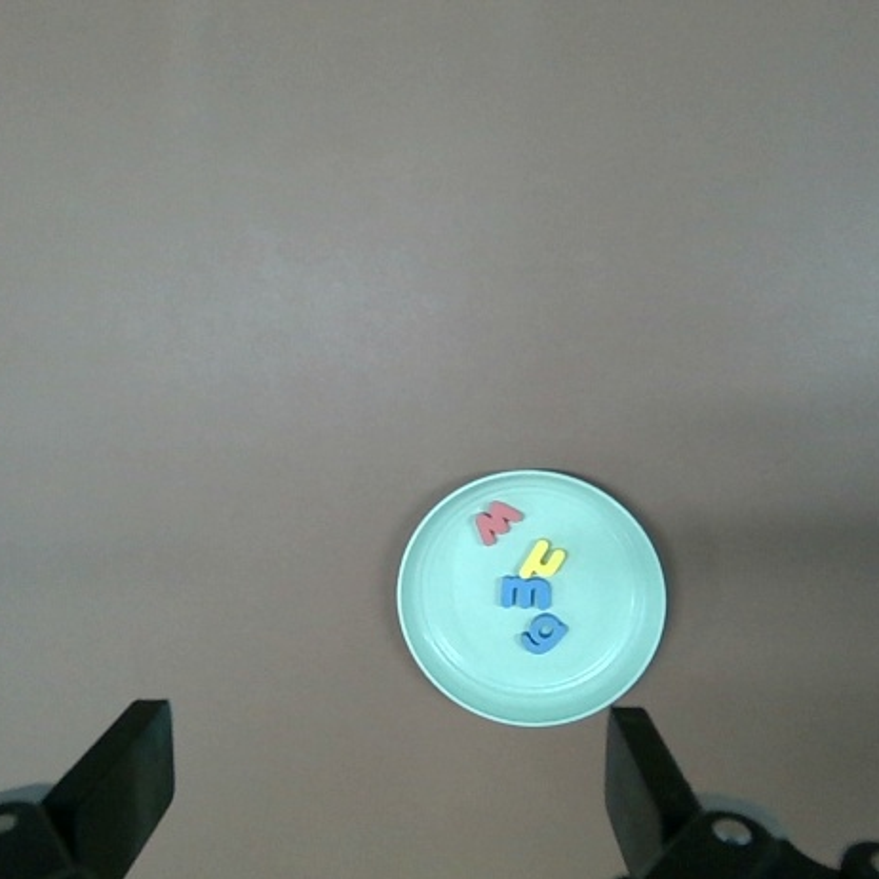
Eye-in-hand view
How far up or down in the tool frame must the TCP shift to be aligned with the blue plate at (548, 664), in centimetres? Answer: You'd move 13.0 centimetres down.
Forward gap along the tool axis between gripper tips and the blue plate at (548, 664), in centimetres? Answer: Around 40.3 centimetres forward.
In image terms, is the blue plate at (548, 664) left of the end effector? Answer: no
